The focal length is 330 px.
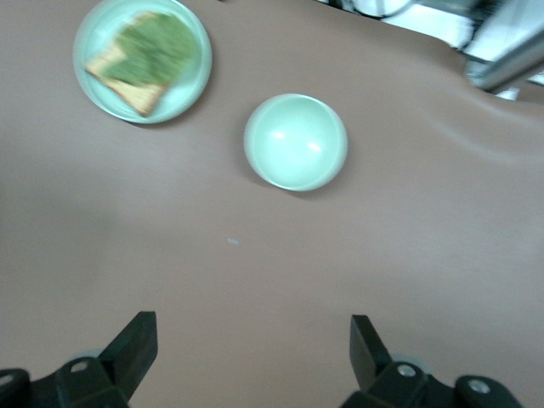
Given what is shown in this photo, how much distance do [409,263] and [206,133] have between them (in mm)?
373

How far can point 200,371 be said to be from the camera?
0.508m

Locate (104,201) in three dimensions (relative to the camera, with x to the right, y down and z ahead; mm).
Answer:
(-266, -9, 511)

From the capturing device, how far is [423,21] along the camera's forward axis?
1.665 feet

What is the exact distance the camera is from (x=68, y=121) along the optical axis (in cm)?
51.2

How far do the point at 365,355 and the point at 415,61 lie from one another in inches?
20.28

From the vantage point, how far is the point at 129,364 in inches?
4.87

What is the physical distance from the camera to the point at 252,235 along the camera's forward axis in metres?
0.510

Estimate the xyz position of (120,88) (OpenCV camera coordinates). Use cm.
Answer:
(-23.1, -17.8, 49.1)

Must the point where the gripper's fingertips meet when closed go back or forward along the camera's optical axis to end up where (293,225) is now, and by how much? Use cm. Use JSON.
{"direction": "forward", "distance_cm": 34.5}

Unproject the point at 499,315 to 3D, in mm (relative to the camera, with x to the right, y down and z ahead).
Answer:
(349, 168, 506)

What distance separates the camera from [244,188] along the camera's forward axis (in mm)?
511

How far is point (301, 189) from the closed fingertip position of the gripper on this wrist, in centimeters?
31.5

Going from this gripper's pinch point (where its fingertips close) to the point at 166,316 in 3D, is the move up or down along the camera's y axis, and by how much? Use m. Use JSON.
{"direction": "down", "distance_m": 0.107}

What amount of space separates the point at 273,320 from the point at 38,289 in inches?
14.54

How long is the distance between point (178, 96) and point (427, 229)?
436 mm

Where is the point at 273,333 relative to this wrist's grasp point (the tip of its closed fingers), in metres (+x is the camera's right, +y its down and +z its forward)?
(0.008, 0.132, 0.344)

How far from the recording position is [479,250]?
50.7 cm

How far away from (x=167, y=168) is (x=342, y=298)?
33.9 centimetres

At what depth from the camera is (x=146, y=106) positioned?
0.490 m

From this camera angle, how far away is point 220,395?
1.664ft

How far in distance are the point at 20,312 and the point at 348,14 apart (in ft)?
2.269
